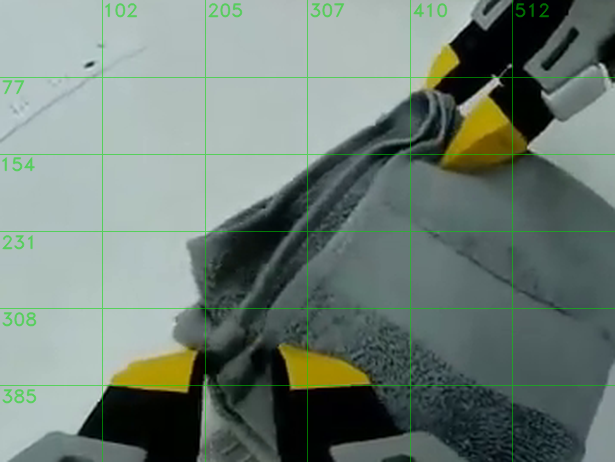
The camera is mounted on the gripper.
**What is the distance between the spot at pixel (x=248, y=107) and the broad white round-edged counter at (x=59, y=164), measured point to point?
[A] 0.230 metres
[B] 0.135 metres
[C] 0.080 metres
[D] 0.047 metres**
[B]

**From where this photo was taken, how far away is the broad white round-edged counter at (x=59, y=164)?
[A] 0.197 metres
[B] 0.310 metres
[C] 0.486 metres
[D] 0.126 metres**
[A]

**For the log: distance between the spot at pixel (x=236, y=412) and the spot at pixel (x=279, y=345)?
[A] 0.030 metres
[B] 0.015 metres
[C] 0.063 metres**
[A]

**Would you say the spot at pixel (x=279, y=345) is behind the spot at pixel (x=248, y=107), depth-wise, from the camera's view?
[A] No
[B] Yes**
[A]

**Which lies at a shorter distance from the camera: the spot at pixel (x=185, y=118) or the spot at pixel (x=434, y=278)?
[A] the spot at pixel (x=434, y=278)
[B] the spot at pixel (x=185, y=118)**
[A]

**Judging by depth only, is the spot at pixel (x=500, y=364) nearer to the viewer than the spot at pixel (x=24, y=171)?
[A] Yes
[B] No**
[A]

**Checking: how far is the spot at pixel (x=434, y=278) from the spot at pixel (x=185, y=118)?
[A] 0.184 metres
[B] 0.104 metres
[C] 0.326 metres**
[A]

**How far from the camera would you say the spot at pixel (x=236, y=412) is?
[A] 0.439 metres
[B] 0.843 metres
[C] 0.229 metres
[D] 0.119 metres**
[D]

